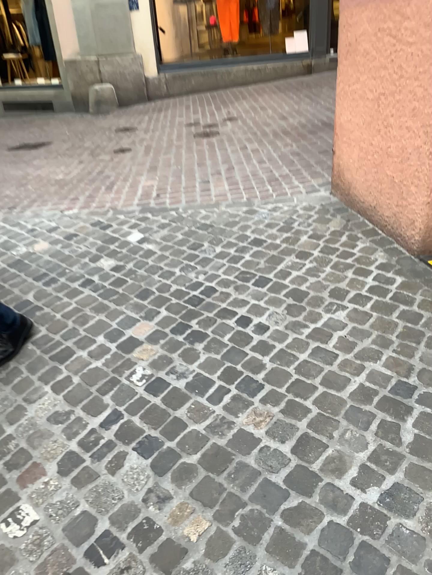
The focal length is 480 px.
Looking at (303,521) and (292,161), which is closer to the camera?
(303,521)

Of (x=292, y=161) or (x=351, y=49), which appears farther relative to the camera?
(x=292, y=161)

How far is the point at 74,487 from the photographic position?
160 centimetres

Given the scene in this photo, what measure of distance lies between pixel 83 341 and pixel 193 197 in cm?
181

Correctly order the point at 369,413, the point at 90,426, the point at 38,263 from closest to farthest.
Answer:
the point at 369,413
the point at 90,426
the point at 38,263

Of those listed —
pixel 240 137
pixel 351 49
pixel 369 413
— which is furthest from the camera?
pixel 240 137

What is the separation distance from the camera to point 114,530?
146cm

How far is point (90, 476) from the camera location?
1632 mm

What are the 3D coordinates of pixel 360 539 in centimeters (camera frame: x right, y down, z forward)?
(40, 71, 132)

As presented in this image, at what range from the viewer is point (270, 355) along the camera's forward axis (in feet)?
6.61

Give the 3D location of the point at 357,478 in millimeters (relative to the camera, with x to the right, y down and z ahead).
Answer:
(439, 607, 1474)

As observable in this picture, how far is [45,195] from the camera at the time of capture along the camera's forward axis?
13.8 ft

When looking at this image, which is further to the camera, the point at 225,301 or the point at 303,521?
the point at 225,301

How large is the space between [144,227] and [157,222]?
10 cm

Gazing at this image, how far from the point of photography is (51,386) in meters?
2.04

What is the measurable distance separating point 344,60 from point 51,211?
240cm

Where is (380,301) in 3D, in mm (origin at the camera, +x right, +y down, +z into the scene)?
(766, 92, 2225)

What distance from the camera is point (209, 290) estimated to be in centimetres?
250

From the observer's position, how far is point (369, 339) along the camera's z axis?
6.62ft

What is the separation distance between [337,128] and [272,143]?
1785mm

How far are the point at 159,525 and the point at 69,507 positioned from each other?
32 cm

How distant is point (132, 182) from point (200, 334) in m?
2.45

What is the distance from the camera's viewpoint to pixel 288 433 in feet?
5.44
